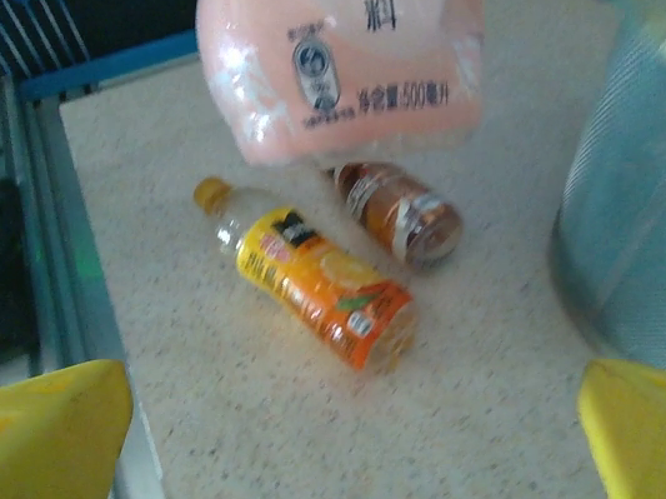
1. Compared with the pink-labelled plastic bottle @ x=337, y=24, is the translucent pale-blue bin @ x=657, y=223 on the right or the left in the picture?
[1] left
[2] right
2
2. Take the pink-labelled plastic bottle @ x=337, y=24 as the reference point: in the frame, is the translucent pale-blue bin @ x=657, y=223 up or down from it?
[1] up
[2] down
2
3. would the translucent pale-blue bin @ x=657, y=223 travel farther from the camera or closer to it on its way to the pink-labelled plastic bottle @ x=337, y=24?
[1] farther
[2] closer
2
